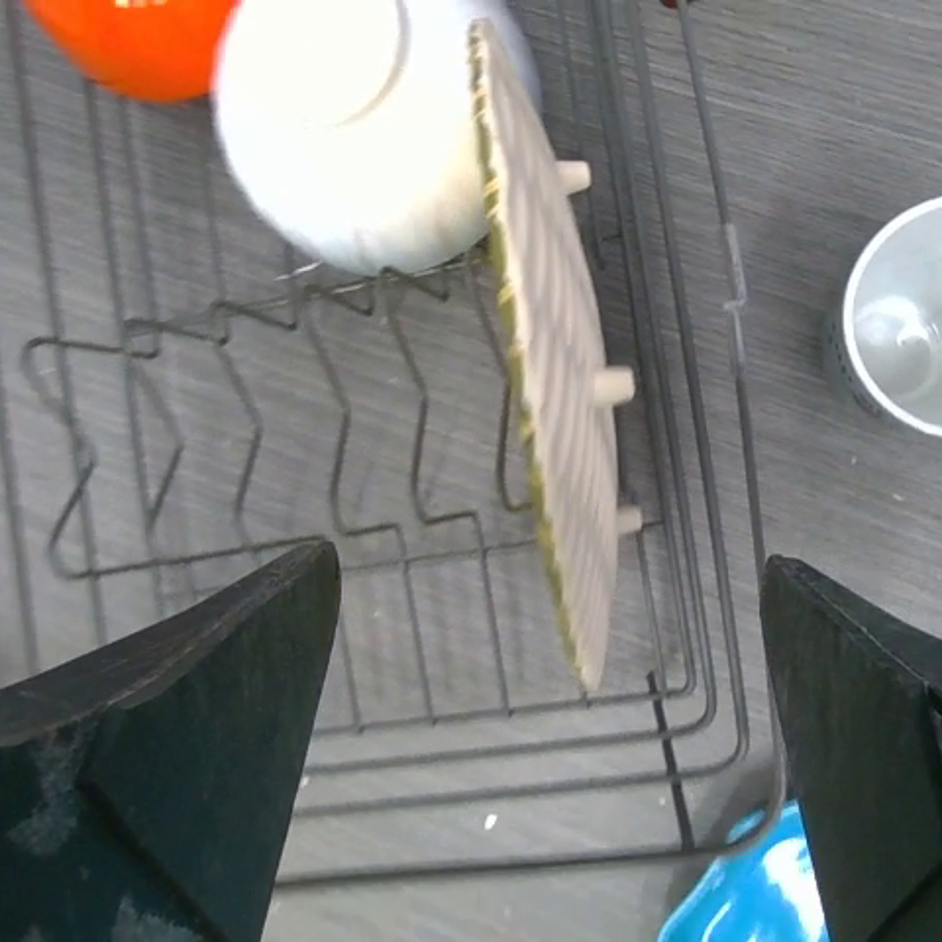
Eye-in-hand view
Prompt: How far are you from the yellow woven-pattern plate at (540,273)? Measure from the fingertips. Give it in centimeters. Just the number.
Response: 6.3

